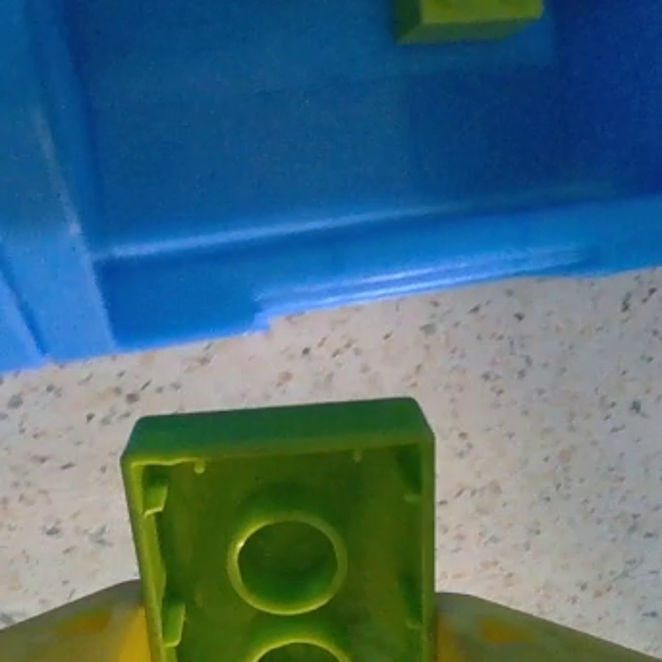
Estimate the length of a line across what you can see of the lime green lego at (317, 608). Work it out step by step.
Real span ~ 3.2 cm
Edges: (147, 608), (433, 608)
Span in pixels = 433 - 147 = 286 px
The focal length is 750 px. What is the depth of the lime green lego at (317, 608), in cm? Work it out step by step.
Distance = focal length * real span / span in pixels = 750 * 3.2 / 286 = 8.4 cm
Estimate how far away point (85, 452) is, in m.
0.195
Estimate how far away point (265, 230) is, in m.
0.192
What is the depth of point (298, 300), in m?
0.147
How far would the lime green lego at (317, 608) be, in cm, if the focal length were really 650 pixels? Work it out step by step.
Distance = focal length * real span / span in pixels = 650 * 3.2 / 286 = 7.3 cm
